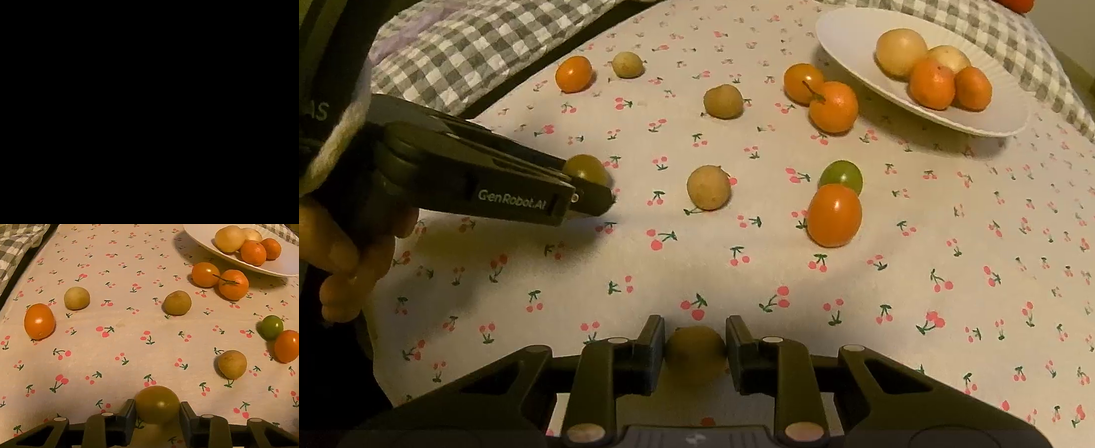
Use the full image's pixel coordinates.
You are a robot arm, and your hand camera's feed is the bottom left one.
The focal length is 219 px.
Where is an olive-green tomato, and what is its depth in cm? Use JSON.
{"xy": [157, 404], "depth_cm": 13.9}
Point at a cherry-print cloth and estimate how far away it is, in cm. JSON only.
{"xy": [116, 342], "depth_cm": 20.0}
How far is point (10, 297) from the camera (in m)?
0.229
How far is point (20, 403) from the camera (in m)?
0.153
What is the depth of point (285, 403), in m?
0.176
